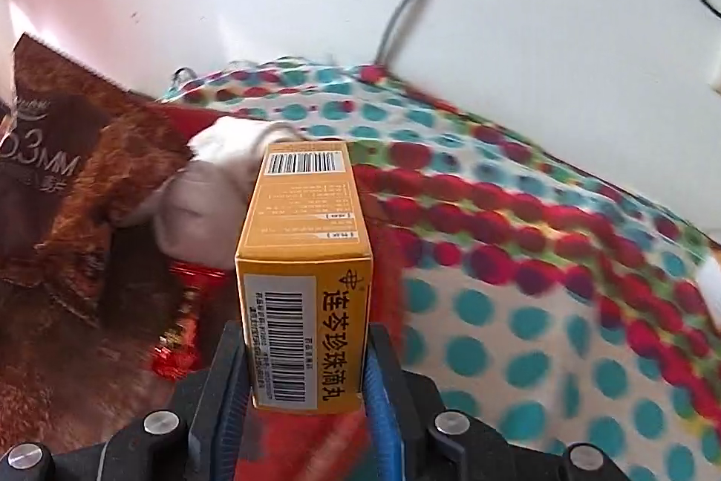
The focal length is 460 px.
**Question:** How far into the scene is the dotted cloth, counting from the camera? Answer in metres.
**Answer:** Roughly 0.221 metres.

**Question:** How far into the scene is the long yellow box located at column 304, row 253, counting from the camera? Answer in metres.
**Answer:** Roughly 0.095 metres.

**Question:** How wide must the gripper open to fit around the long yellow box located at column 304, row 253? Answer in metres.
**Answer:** Close to 0.028 metres.

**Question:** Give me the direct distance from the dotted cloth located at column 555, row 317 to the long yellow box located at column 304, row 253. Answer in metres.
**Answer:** approx 0.194 metres

